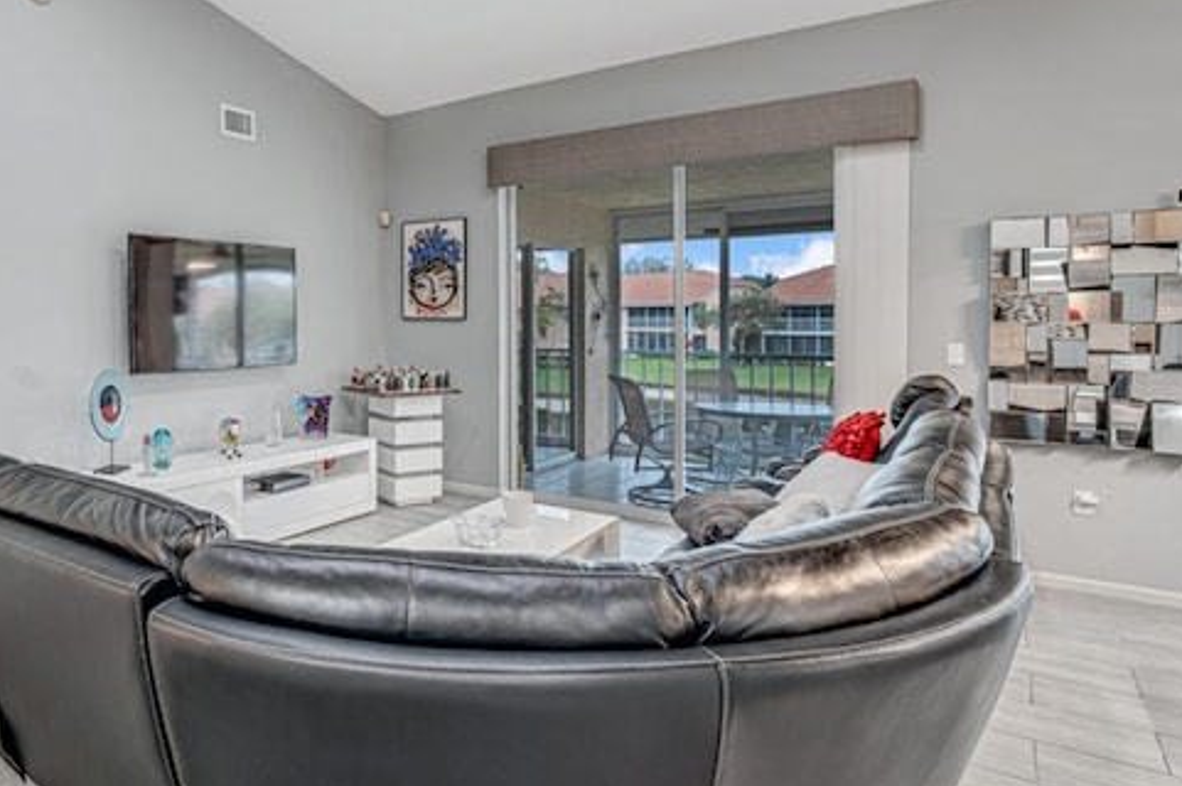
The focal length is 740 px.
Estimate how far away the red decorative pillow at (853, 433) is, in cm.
284.6
